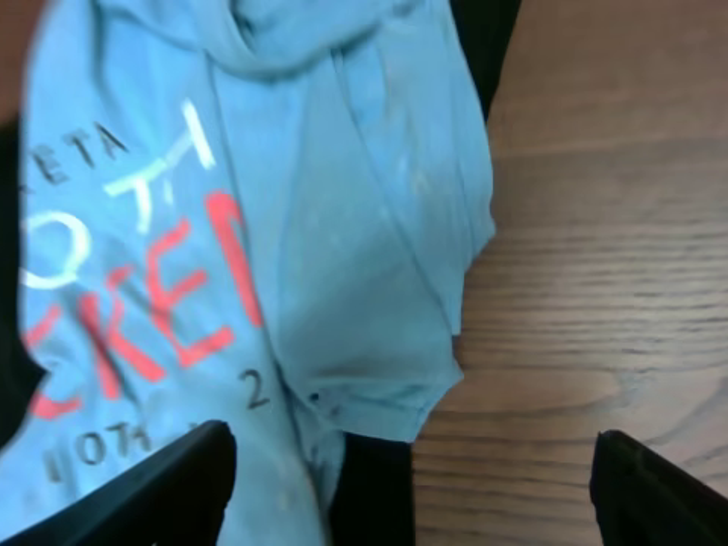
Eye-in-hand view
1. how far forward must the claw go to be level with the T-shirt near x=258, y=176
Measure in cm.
12.5 cm.
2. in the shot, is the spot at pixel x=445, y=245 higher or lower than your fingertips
Higher.
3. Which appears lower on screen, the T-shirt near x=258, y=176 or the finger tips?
The finger tips.
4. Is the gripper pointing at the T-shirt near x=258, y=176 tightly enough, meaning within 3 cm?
no
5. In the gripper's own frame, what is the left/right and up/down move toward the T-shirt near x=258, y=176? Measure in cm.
6.4 cm to the left and 2.0 cm up.
